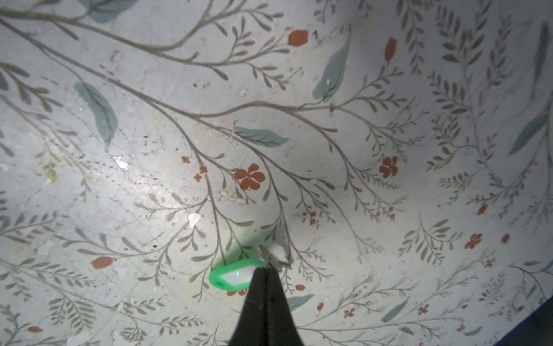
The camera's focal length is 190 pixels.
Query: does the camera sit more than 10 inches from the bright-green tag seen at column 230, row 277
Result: no
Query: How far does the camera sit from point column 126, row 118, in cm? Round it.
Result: 9 centimetres
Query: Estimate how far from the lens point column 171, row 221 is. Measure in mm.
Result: 109 millimetres
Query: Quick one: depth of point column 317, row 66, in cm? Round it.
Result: 10 centimetres
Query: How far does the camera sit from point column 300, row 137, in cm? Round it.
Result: 11 centimetres
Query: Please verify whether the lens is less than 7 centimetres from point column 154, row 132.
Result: no
